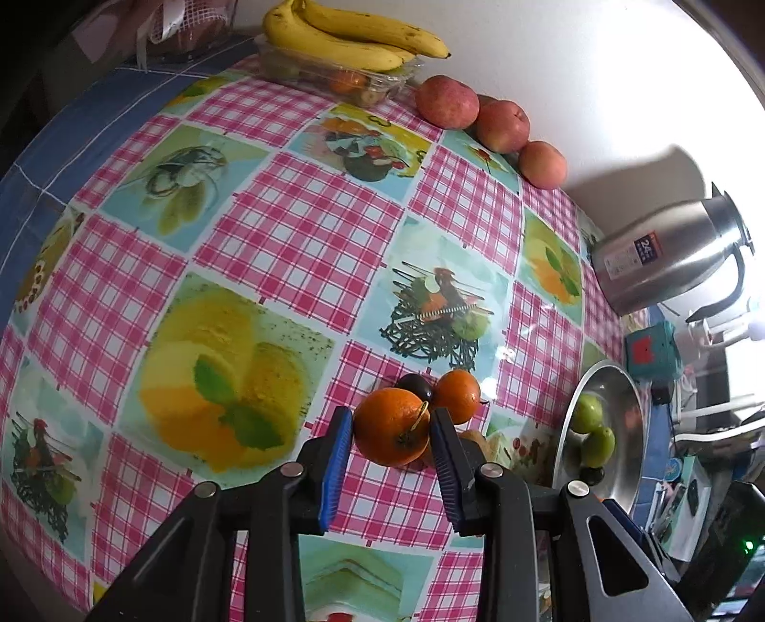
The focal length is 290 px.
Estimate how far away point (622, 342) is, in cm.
34.2
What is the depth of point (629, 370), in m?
0.33
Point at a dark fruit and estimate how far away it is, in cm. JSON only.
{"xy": [412, 381], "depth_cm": 18.3}
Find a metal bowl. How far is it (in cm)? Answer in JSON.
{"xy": [606, 379], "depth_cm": 27.1}
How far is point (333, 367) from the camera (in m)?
0.18
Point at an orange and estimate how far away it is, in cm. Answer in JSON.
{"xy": [458, 392], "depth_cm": 17.7}
